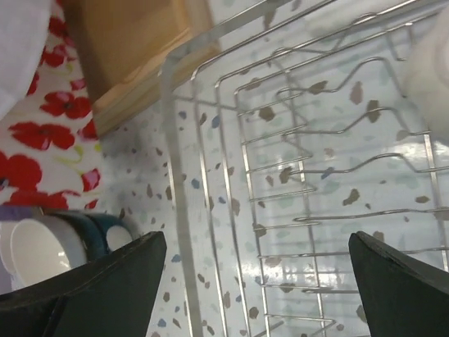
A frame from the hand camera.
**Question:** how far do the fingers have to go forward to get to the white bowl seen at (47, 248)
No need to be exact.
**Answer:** 11 cm more.

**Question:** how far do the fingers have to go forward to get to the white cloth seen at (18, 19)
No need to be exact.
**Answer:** 18 cm more.

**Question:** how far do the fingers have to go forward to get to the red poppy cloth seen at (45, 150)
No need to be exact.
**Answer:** 17 cm more.

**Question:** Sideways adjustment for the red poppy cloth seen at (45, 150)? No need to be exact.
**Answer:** Just about 22 cm left.

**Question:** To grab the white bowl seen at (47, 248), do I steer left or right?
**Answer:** For the white bowl seen at (47, 248), it's left.

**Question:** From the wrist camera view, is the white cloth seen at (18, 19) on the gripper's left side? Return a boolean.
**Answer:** true

